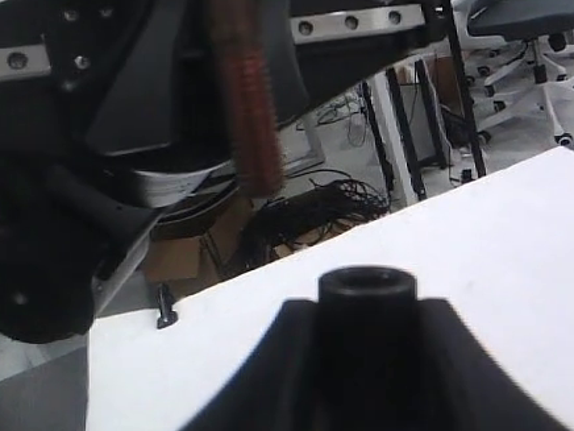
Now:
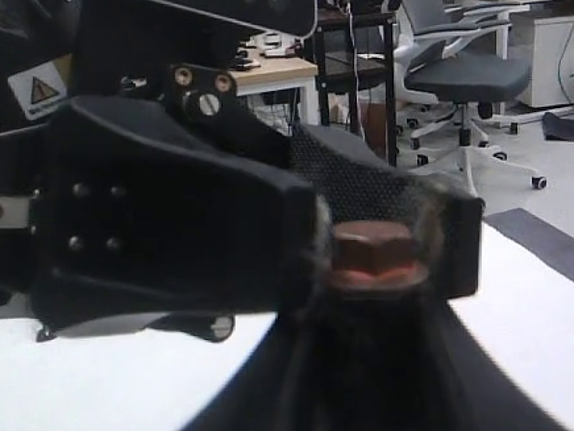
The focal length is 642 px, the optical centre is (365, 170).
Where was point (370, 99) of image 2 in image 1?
[435, 54]
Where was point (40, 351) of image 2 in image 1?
[163, 336]
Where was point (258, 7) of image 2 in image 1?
moved
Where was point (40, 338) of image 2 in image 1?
[160, 324]
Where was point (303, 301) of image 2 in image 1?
moved
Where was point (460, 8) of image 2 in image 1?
out of view
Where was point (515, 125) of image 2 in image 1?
out of view
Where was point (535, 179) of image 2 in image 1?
out of view
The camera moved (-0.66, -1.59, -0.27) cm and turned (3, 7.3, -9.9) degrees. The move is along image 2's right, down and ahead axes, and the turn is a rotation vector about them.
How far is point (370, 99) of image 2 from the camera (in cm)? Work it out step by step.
In image 1: (435, 54)
Lens distortion: small
With the camera's turn undone = (435, 54) rotated by (-3, -7.3, 9.9) degrees = (369, 96)
Shift in y = 96 − 99 = -3 px, too small to triangulate
Estimated depth ≈ 273.0 cm
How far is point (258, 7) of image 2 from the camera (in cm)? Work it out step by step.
In image 1: it moved, so can't triangulate
Estimated depth ≈ 21.1 cm
